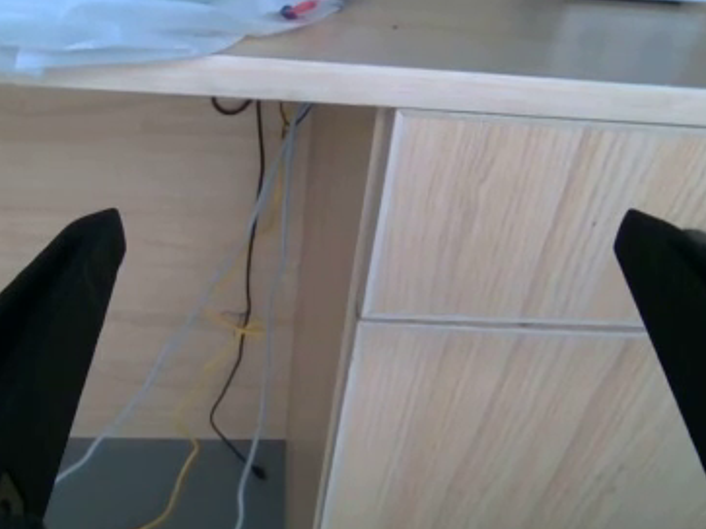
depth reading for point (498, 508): 0.522 m
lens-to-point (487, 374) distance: 0.416 m
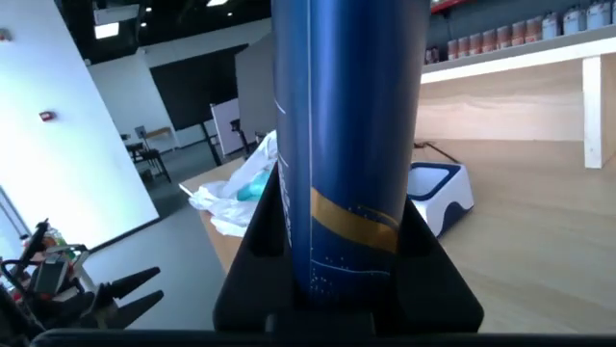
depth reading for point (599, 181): 0.425 m
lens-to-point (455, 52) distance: 2.016 m
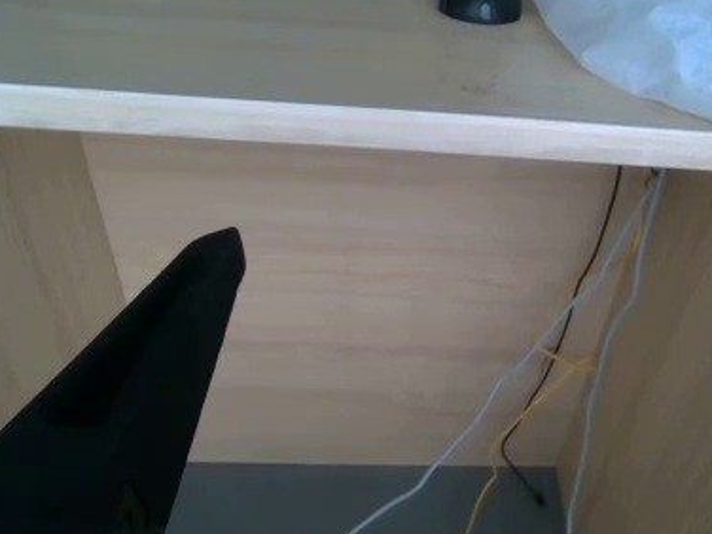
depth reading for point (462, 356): 0.984 m
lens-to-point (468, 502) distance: 1.091 m
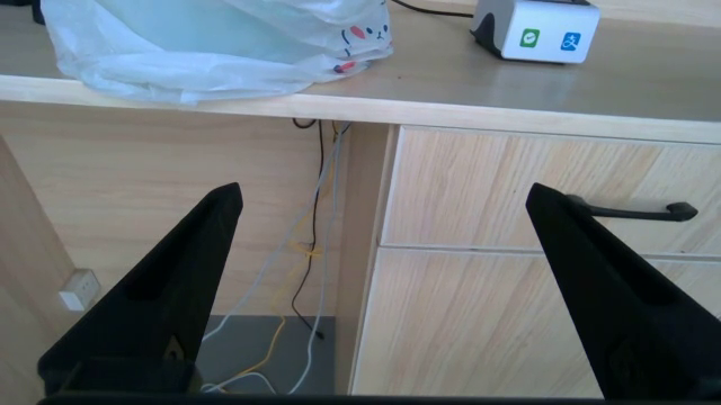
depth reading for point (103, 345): 0.065 m
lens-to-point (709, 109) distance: 0.317 m
